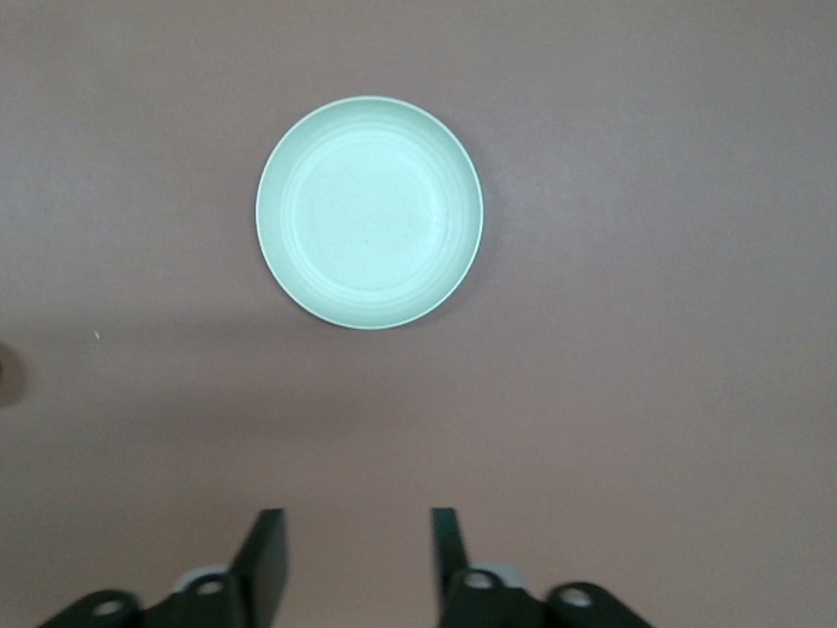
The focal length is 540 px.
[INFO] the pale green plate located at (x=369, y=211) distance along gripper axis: 40.3 centimetres
